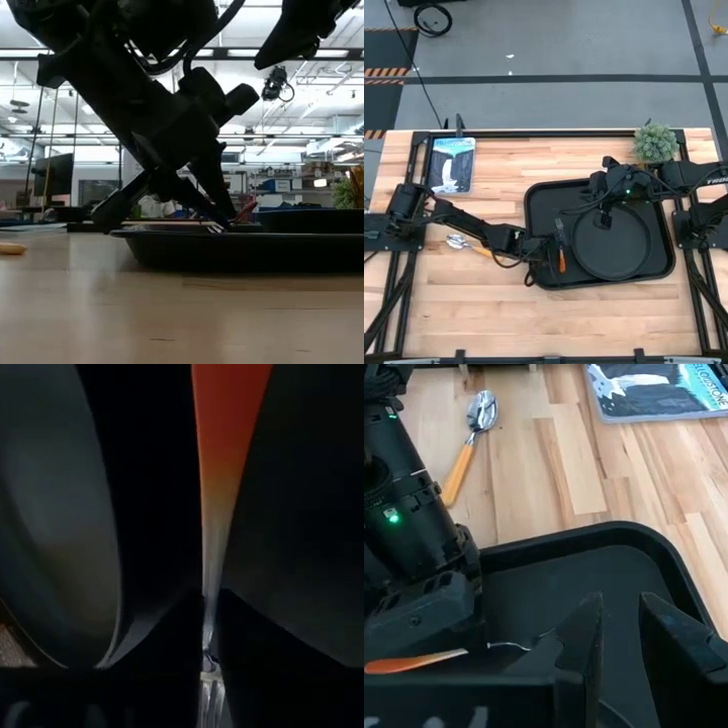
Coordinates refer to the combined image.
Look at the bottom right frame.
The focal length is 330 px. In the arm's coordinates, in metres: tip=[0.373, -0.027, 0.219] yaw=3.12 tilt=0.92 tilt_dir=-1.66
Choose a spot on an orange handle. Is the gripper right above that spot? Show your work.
Orange handle: pixel (413, 660)
Spot straight below the gripper: (582, 698)
Offset right in the image ≈ -0.143 m
Offset up in the image ≈ 0.021 m
Image right, in the arm's axes = (cos(yaw), sin(yaw)) = (cos(3.12), sin(3.12)) = (-1.000, 0.022)
Image up, in the arm's axes = (-sin(yaw), cos(yaw)) = (-0.022, -1.000)
Move = offset right × image right + offset up × image up = -0.143 × (-1.000, 0.022) + 0.021 × (-0.022, -1.000) = (0.143, -0.024) m
New position = tip + move = (0.373, -0.027) + (0.143, -0.024) = (0.516, -0.051) m
Distance to move = √(0.143² + (-0.024)²) = 0.145 m
Lined up (within 0.02 m)? 0.145 ≥ 0.02, so no
